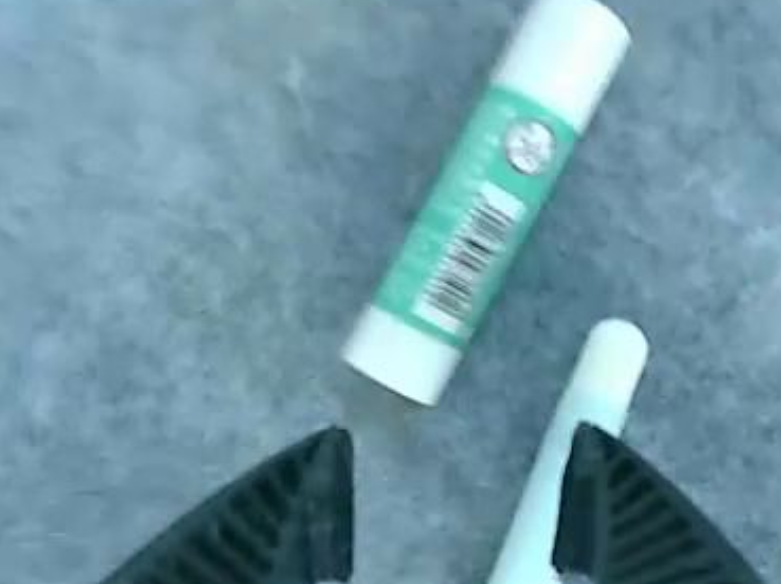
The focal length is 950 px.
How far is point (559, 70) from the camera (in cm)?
18.1
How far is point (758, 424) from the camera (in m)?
0.174
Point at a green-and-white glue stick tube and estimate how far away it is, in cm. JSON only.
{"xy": [566, 49], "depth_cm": 18.1}
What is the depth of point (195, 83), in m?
0.227
